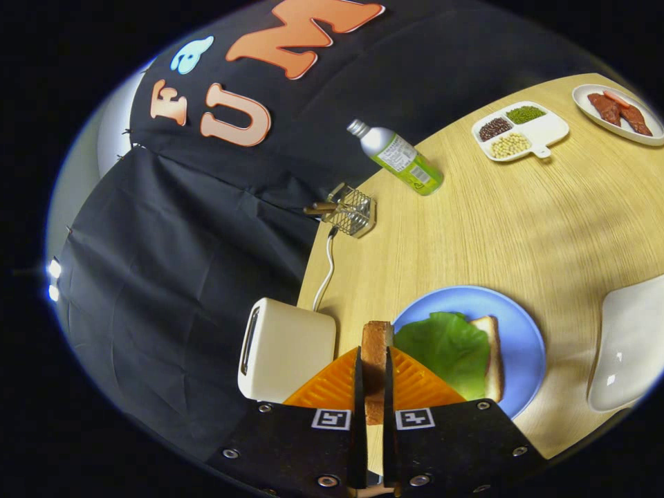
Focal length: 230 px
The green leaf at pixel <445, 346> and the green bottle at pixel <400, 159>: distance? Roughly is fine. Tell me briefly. Approximately 30 centimetres.
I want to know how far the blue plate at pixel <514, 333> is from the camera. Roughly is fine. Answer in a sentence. It's roughly 14 centimetres from the lens.
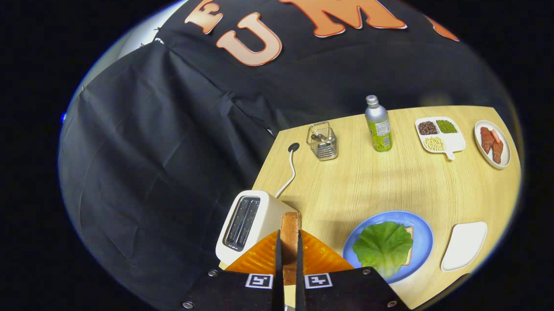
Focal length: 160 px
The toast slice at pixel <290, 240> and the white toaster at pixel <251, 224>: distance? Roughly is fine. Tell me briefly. Approximately 22 centimetres.
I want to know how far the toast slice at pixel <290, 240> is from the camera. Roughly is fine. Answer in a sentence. It's roughly 12 centimetres from the lens.
